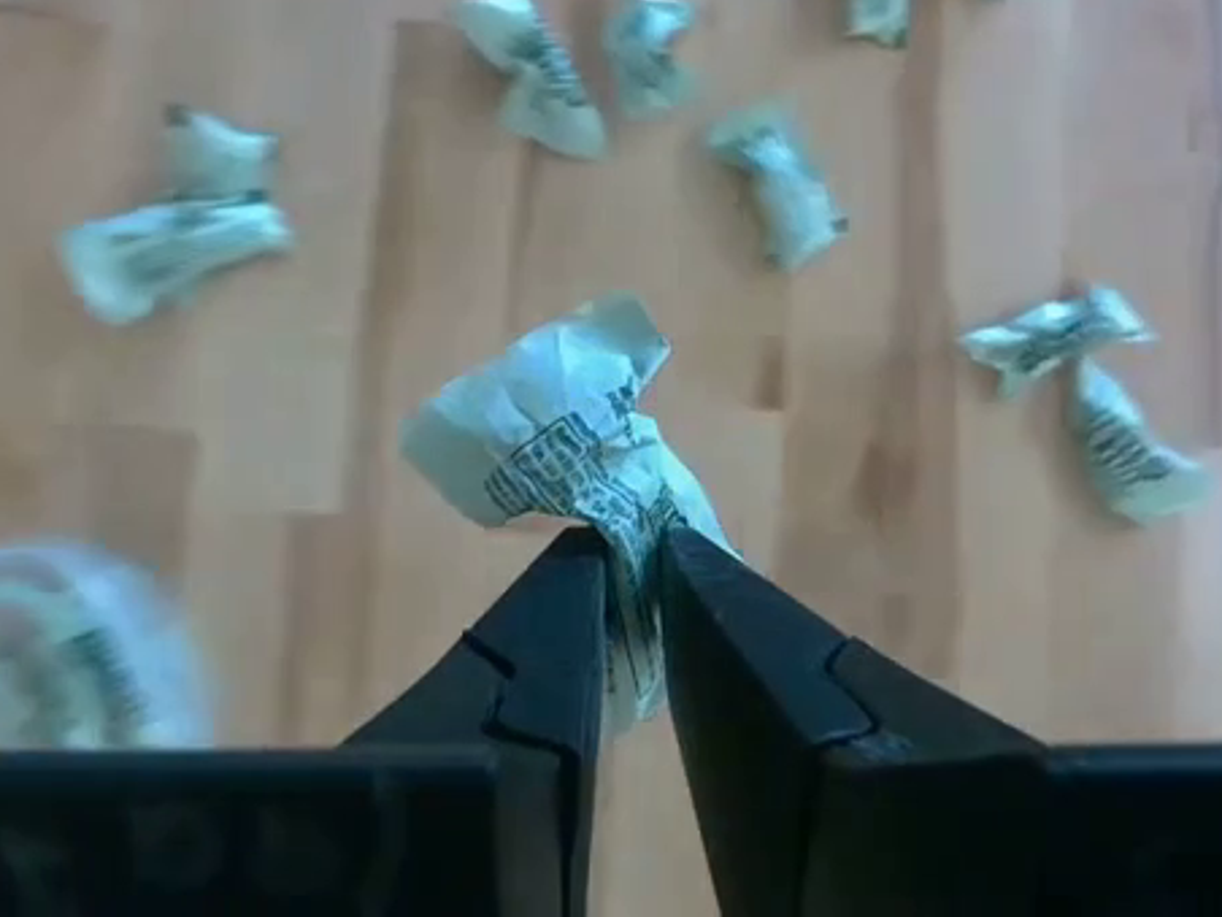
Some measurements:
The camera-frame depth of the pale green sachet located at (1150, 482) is 26.6 cm.
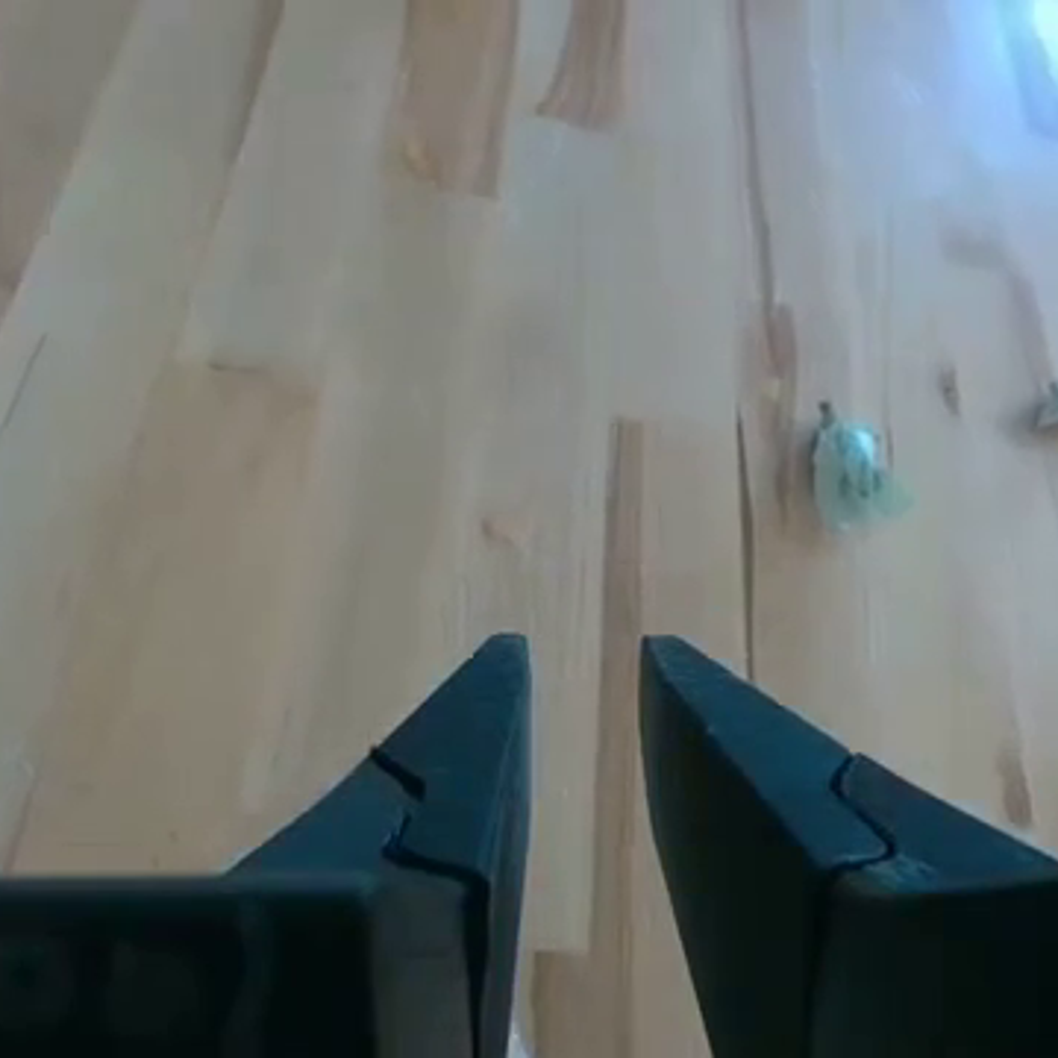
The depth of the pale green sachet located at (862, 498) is 29.6 cm.
